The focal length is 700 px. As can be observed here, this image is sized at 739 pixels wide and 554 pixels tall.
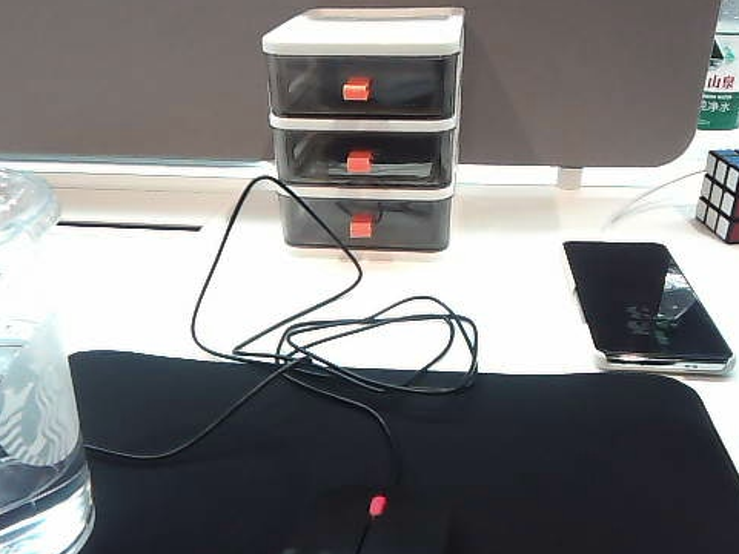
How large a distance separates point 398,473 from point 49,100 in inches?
21.87

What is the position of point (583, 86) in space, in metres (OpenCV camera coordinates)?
(0.183, -0.163, 0.608)

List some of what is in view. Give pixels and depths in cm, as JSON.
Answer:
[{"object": "mat", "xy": [550, 514], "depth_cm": 29.3}]

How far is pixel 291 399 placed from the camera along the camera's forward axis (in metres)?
0.368

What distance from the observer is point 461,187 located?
666 millimetres

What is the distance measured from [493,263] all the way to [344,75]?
0.171 meters

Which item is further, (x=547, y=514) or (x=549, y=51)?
(x=549, y=51)

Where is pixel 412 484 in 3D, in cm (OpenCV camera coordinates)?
(1.9, 9.3, 31.0)

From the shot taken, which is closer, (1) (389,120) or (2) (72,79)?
(1) (389,120)

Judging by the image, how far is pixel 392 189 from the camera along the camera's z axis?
499mm

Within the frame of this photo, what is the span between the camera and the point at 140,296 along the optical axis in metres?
0.484

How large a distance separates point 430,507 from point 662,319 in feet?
0.727

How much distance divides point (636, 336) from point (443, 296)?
12.7 centimetres

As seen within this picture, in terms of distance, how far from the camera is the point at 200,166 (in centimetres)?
73.7

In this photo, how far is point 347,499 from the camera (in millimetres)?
279

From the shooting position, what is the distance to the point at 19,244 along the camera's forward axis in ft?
0.717

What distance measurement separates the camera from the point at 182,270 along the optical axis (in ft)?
1.708

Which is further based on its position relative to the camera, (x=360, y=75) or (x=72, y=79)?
(x=72, y=79)
